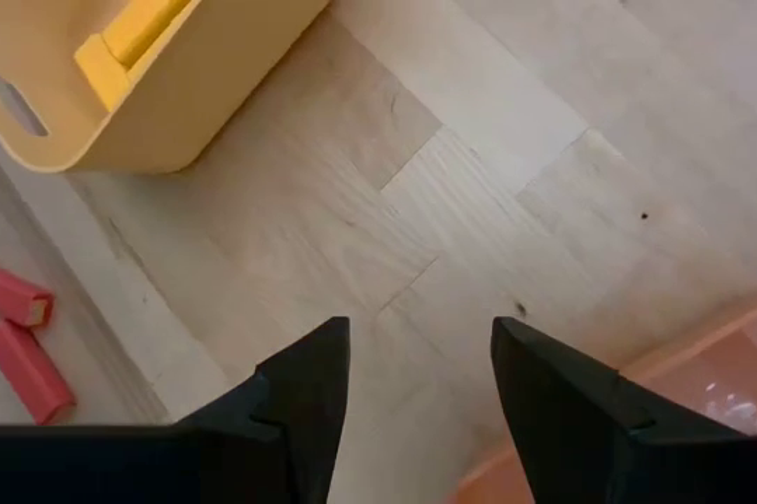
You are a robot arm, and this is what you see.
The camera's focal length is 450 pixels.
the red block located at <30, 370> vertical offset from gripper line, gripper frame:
Down: 11.7 cm.
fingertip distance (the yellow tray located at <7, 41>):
29.2 cm.
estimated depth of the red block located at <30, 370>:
29.0 cm.
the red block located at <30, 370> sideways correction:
Left: 23.9 cm.
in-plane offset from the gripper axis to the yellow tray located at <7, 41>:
Left: 21.8 cm, up: 7.9 cm.
